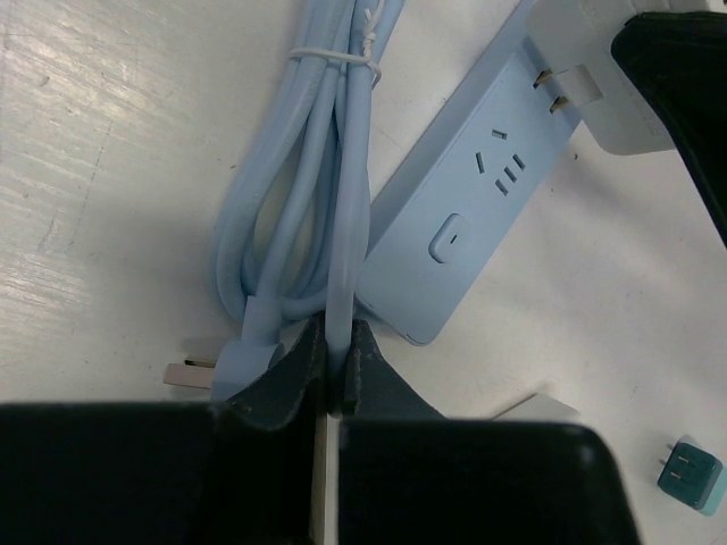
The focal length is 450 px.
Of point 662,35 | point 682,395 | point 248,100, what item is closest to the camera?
point 662,35

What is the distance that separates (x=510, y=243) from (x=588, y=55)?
92mm

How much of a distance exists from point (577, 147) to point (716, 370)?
10.14 inches

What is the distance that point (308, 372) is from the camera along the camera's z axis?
9.5 centimetres

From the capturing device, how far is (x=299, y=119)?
0.419 feet

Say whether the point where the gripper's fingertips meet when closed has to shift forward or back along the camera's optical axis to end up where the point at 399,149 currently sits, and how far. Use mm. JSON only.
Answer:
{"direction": "forward", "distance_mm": 25}

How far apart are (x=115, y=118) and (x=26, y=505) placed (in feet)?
0.41

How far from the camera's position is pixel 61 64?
0.12 meters

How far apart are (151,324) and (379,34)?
0.12 metres

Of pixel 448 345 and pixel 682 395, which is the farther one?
pixel 682 395

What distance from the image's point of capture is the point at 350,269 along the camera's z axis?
117mm

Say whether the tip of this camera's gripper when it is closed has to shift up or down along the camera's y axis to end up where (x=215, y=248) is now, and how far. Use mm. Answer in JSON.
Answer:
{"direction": "up", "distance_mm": 26}

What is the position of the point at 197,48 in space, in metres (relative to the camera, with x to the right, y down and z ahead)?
(-0.050, -0.069, 0.133)

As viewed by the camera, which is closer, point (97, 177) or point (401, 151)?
point (97, 177)

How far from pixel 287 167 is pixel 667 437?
0.35 m

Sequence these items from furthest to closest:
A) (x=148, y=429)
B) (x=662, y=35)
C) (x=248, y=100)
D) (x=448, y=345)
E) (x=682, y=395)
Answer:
1. (x=682, y=395)
2. (x=448, y=345)
3. (x=248, y=100)
4. (x=662, y=35)
5. (x=148, y=429)

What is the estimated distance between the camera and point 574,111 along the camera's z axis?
0.18 meters

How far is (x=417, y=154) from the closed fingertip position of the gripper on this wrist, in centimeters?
7.2

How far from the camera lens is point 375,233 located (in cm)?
15.2

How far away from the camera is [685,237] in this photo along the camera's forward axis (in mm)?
291

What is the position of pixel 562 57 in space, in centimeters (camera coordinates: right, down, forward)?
(6.6, -7.2, 14.5)

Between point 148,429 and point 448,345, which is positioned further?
point 448,345

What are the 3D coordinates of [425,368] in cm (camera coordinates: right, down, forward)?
(2.9, 4.2, 20.1)

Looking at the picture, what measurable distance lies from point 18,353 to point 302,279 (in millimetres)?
85

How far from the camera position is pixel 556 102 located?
0.17 metres

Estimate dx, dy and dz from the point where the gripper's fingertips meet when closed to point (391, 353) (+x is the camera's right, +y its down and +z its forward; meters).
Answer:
(0.019, 0.016, 0.041)

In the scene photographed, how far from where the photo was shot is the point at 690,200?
28.5 centimetres
